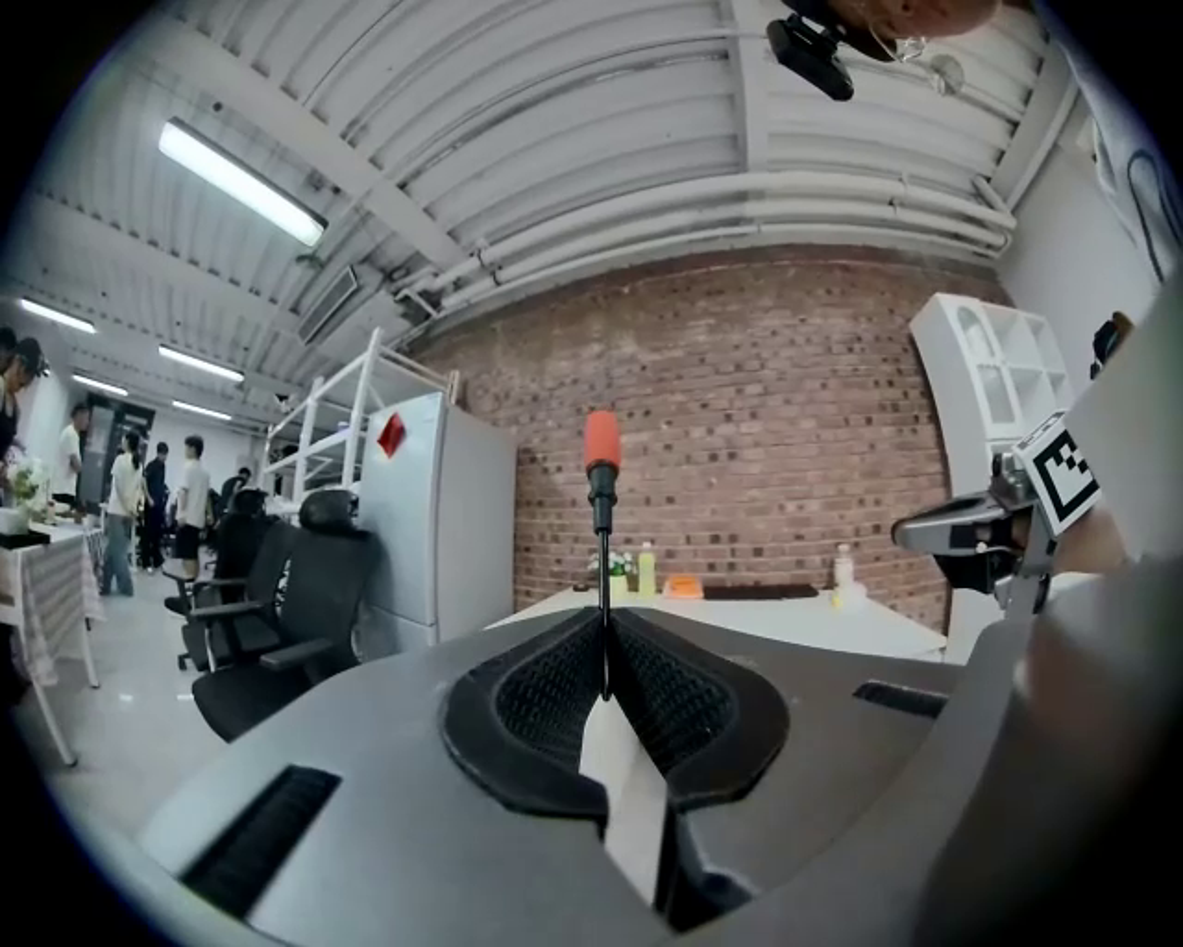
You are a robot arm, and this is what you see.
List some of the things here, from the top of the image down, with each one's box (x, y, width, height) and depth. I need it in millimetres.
1. white metal rack: [261, 327, 197, 182], 1304 mm
2. white refrigerator: [359, 394, 157, 266], 912 mm
3. yellow-green bottle: [638, 542, 18, 54], 1105 mm
4. white bottle: [834, 544, 20, 46], 840 mm

